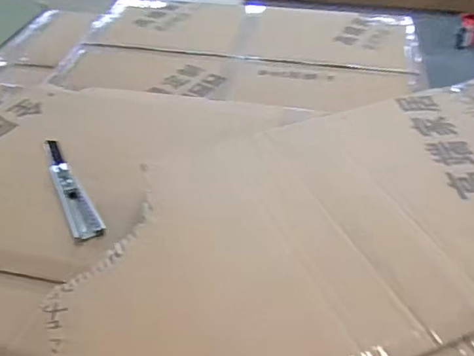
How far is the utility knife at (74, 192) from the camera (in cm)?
64.4
